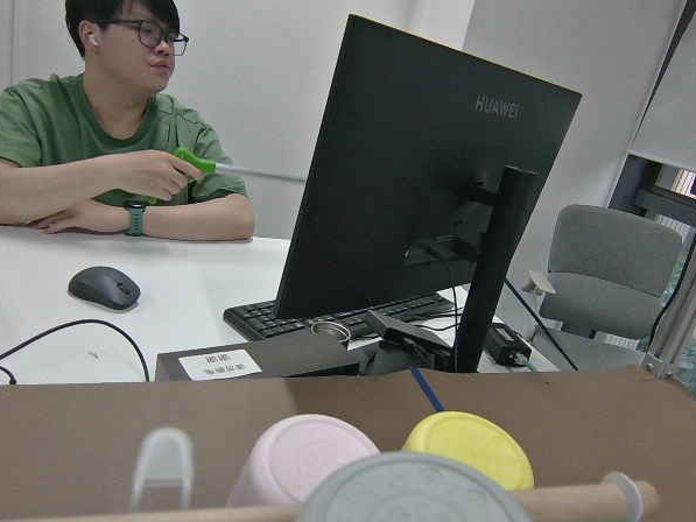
Tell me how far into the scene the black monitor near (414,156) sits, measured from the camera.
A. 36 centimetres
B. 60 centimetres
=> B
distance the black monitor near (414,156) and pixel (9,479)
A. 29 centimetres
B. 18 centimetres
C. 75 centimetres
D. 46 centimetres
=> D
Please give distance of pixel (462,279) from pixel (44,397).
A. 56 centimetres
B. 126 centimetres
C. 37 centimetres
D. 84 centimetres
=> A
How far does pixel (44,397) lie from the point of view of this shot?
A. 22 centimetres
B. 44 centimetres
=> B
Please identify which of pixel (456,161) and pixel (639,446) is nearest the camera.
A. pixel (639,446)
B. pixel (456,161)
=> A
Compute the depth of pixel (9,479) in camera coordinates.
A. 22 centimetres
B. 36 centimetres
=> B
I want to know how far pixel (517,104) is from the camera.
A. 152 centimetres
B. 33 centimetres
C. 70 centimetres
=> C
How far is pixel (462,279) from me, looking through this camera?
A. 80 centimetres
B. 291 centimetres
C. 554 centimetres
D. 153 centimetres
=> A
